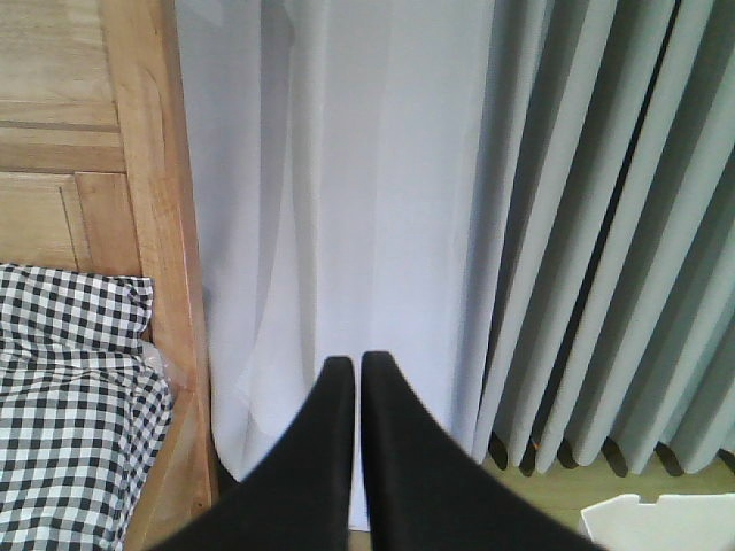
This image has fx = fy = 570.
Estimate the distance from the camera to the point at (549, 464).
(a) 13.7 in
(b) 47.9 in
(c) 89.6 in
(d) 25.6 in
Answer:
(b)
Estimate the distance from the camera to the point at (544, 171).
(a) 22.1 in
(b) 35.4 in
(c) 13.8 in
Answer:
(b)
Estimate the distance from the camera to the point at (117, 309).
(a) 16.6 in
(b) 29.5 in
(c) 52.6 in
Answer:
(b)
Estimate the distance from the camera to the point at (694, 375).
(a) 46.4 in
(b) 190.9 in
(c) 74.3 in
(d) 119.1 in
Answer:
(a)
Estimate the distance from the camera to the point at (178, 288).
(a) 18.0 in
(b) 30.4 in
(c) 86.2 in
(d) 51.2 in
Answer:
(b)
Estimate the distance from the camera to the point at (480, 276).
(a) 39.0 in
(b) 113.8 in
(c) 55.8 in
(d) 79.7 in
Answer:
(a)
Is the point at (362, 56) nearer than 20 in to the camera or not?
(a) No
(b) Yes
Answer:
(a)
